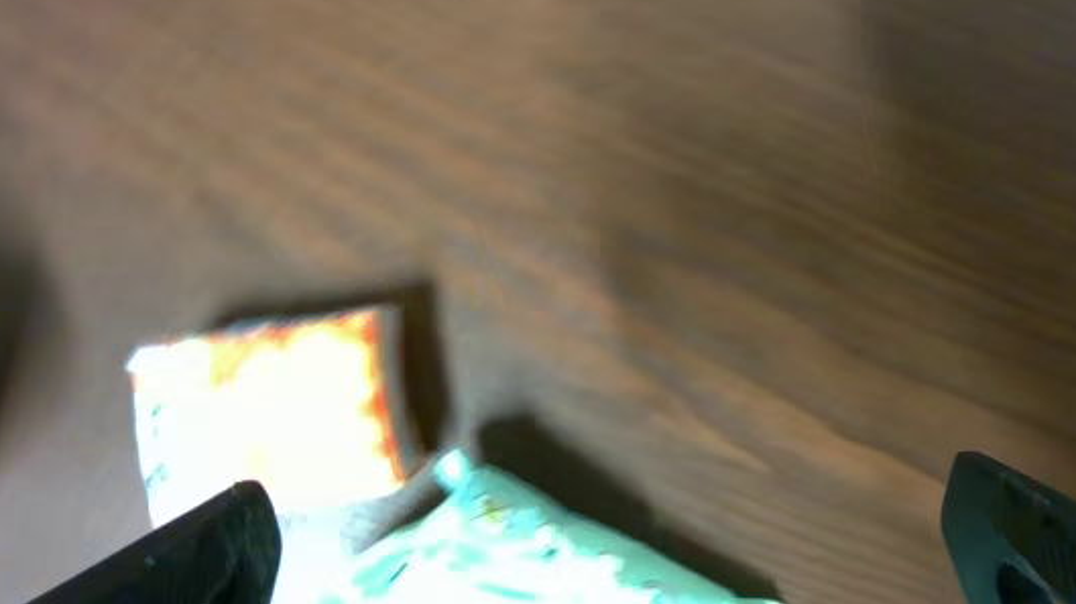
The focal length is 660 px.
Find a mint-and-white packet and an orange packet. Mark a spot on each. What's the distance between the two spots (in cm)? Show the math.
Mint-and-white packet: pixel (558, 572), depth ~ 18.6 cm
Orange packet: pixel (275, 399), depth ~ 18.2 cm
Offset across the image ~ 9.2 cm
Depth offset = 18.6 - 18.2 = 0.4 cm
Straight-line distance = sqrt(offset across the image**2 + depth offset**2) = sqrt(9.2**2 + 0.4**2) = 9.2 cm
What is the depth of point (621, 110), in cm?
22.0
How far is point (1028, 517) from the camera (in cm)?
7.6
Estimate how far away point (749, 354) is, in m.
0.216
